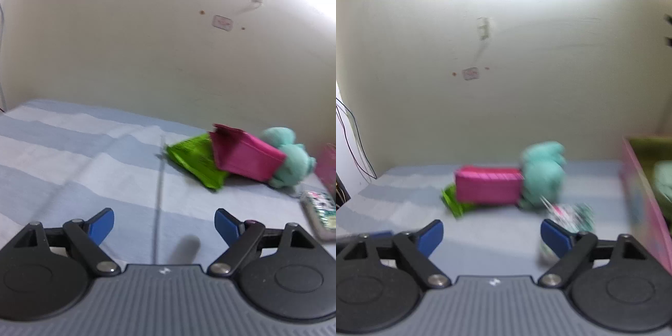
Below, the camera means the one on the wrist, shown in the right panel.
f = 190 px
[request] Which has the larger depth value, the spot at pixel [580, 222] or the spot at pixel [405, 204]?
[reply] Between the spot at pixel [580, 222] and the spot at pixel [405, 204], the greater distance from the camera belongs to the spot at pixel [405, 204].
[request] Need depth of the spot at pixel [527, 214] from the camera.
[reply] Seen from the camera, the spot at pixel [527, 214] lies at a depth of 259 mm.
[request] Is the spot at pixel [520, 20] nearer than 200 mm to the camera or not?
[reply] No.
[request] Is the spot at pixel [399, 51] in excess of 800 mm from the lens?
[reply] No.
[request] camera to the spot at pixel [412, 71] distance pls
[reply] The camera is separated from the spot at pixel [412, 71] by 391 mm.
[request] What is the distance between the camera and the spot at pixel [471, 174]?
[reply] The camera is separated from the spot at pixel [471, 174] by 265 mm.
